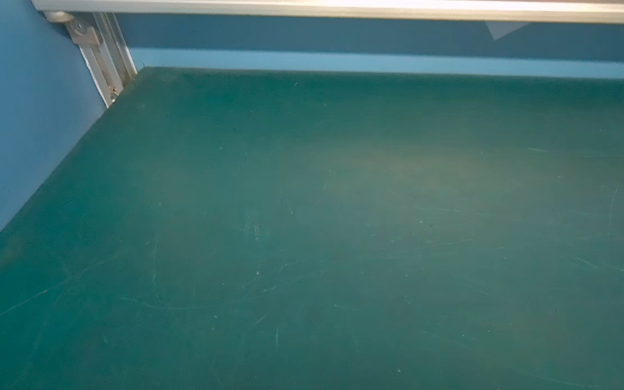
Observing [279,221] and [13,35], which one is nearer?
[279,221]

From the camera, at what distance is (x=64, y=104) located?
0.382 m

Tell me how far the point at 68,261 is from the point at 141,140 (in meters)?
0.117

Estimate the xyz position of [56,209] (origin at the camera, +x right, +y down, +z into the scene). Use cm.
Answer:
(-17.5, 1.1, 27.8)

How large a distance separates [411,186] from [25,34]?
0.344 m

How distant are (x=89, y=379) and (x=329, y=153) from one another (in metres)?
0.205

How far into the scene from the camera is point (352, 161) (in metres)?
0.297

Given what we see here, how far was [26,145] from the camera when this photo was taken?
0.339 m

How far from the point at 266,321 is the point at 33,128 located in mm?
279

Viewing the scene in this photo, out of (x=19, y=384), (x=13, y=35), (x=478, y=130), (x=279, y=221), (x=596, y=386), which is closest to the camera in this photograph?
(x=596, y=386)

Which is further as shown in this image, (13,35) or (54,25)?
(54,25)

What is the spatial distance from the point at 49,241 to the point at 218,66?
23.6 centimetres

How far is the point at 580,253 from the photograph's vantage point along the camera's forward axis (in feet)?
0.723

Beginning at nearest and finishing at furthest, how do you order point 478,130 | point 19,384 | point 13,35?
1. point 19,384
2. point 478,130
3. point 13,35

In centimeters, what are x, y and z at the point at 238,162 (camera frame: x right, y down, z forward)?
(-5.6, -2.1, 30.5)

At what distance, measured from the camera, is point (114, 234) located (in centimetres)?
25.9

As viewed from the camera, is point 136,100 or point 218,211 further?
point 136,100

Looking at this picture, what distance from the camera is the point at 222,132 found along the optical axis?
33.4 cm

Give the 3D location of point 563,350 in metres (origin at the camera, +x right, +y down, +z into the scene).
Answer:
(0.130, 0.075, 0.178)

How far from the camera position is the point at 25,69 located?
35.3 cm

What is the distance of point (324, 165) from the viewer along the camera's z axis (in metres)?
0.296

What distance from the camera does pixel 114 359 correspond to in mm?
195

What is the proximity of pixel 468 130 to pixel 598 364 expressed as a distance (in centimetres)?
19.4
